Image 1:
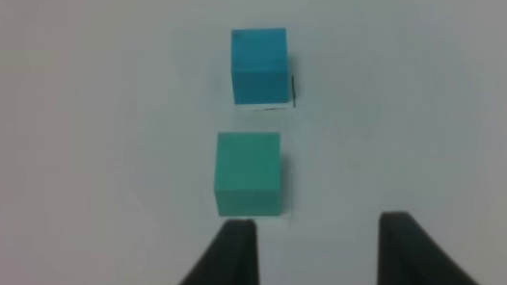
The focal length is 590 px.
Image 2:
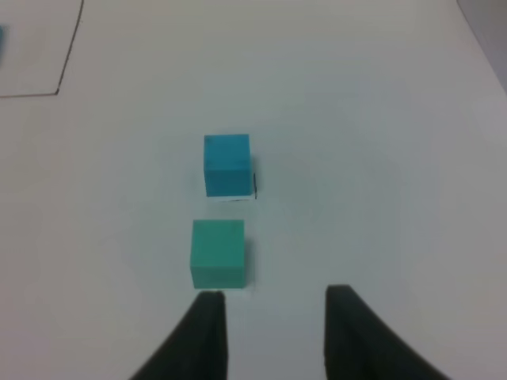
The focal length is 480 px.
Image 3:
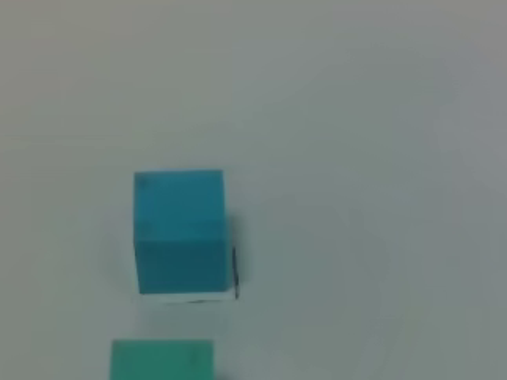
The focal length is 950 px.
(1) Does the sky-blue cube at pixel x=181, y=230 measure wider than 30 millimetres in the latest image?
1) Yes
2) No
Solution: 1
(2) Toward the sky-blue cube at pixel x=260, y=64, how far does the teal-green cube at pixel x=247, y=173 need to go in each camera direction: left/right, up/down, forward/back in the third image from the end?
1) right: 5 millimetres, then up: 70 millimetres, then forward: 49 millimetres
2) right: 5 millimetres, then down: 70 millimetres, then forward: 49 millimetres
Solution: 1
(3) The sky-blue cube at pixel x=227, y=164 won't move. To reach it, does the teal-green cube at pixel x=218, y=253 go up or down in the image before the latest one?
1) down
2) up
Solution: 2
